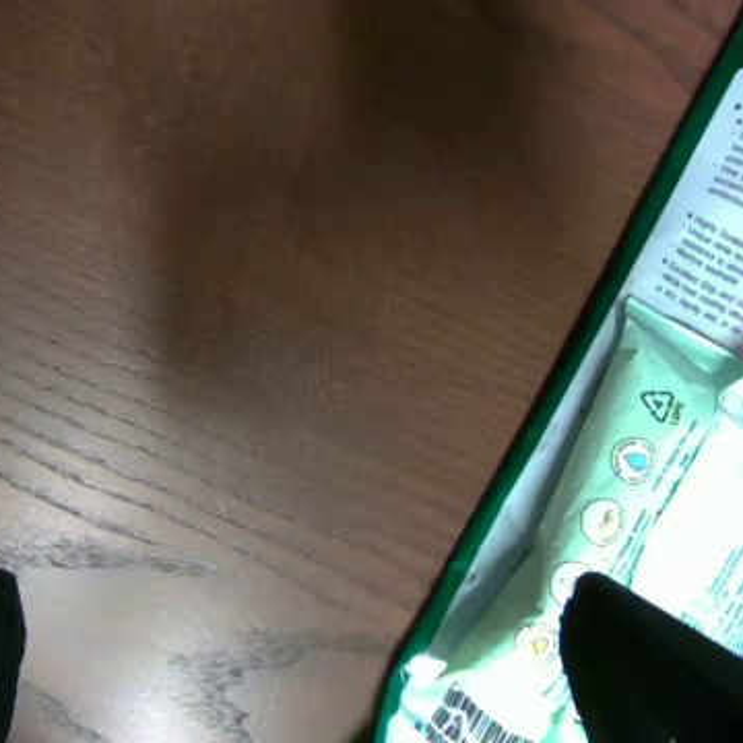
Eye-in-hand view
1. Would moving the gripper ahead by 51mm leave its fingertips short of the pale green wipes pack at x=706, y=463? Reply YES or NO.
YES.
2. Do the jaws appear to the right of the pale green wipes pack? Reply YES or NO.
NO.
